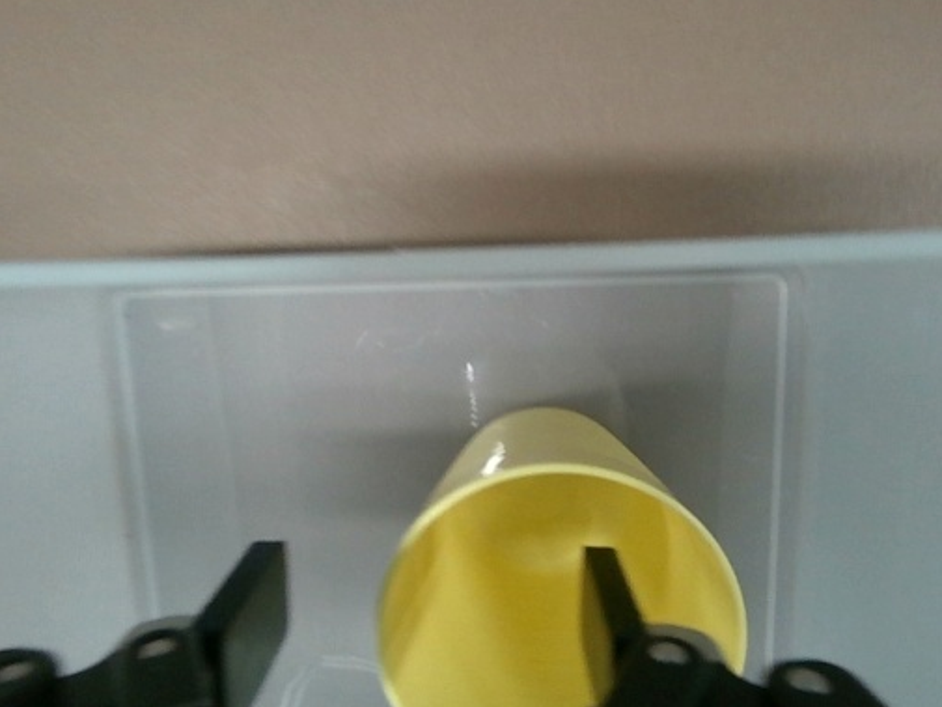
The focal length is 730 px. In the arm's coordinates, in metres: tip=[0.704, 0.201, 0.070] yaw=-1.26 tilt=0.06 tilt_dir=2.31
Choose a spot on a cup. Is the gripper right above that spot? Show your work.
Cup: pixel (484, 668)
Spot straight below the gripper: (449, 544)
Offset right in the picture: about 0.010 m
Offset up in the picture: about -0.026 m
Picture right, in the arm's axes = (cos(yaw), sin(yaw)) = (cos(-1.26), sin(-1.26)) = (0.306, -0.952)
Picture up, in the arm's axes = (-sin(yaw), cos(yaw)) = (0.952, 0.306)
Move = offset right * picture right + offset up * picture up = 0.010 * (0.306, -0.952) + (-0.026) * (0.952, 0.306) = (-0.022, -0.017) m
Target = tip + move = (0.704, 0.201) + (-0.022, -0.017) = (0.682, 0.184) m
Length of the move = sqrt((-0.022)^2 + (-0.017)^2) = 0.028 m
Lined up (within 0.02 m)? 0.028 >= 0.02, so no
